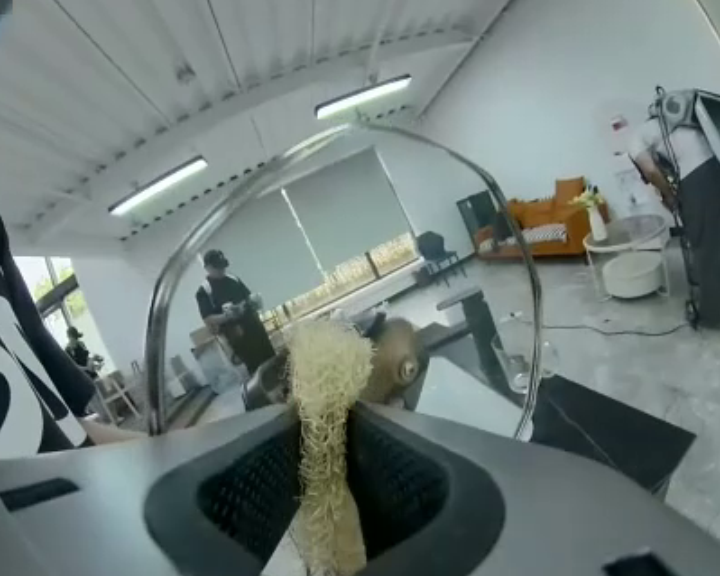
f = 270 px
Query: Find the distance between pixel <567, 116> and the camera. Roughly is fine.
Result: about 2.2 m
Query: What's farther from the viewpoint: pixel <542, 410> or pixel <452, 372>?
Result: pixel <452, 372>
Query: Tell me the distance from the camera to pixel <291, 80>. Roughly is fine.
Result: about 2.1 m
Query: Checking: how far is pixel <495, 383> from my camera right now? Roughly is fine.
Result: about 0.5 m
Query: Work out how far pixel <495, 383> is from pixel <291, 80>. Roughly is fine.
Result: about 2.8 m
